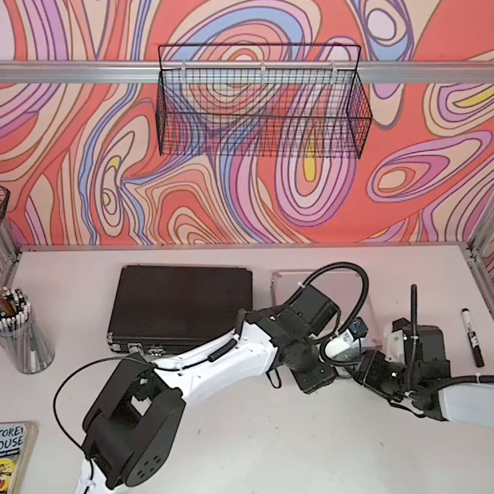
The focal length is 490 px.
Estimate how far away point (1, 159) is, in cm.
105.9
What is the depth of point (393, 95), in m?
0.976
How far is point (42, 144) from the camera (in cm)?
104.0
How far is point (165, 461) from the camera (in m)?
0.576
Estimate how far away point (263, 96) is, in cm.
97.3
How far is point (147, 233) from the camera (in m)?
1.233
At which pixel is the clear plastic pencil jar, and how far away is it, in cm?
(6, 309), 91.1 cm
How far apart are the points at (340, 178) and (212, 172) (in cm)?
29.4
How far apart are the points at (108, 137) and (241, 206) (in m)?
0.340
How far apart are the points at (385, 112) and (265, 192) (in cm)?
30.6
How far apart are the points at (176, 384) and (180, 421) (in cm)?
4.1
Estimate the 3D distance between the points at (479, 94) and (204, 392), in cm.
83.3
